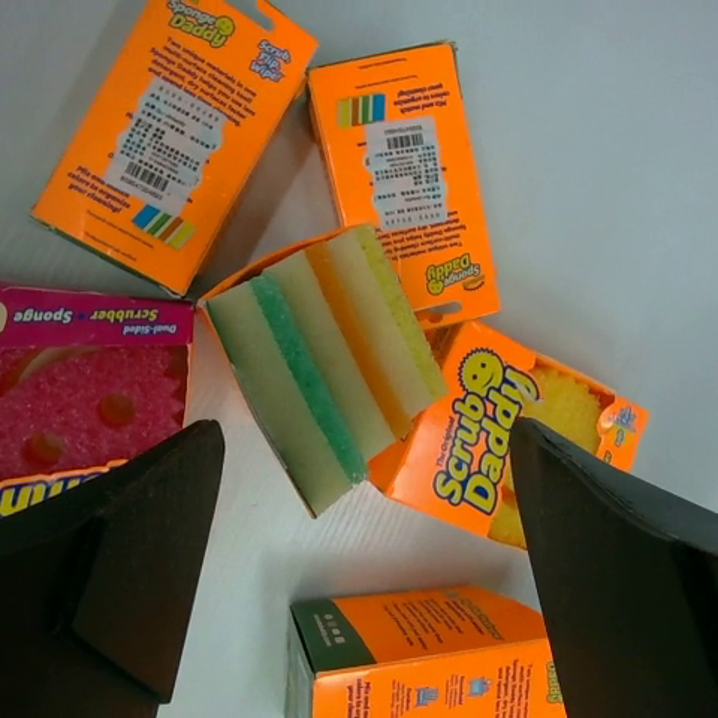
[INFO] range to the orange pack near <198, 90> from gripper tips: 0.182 metres
[INFO] the box near <450, 651> L/R: right
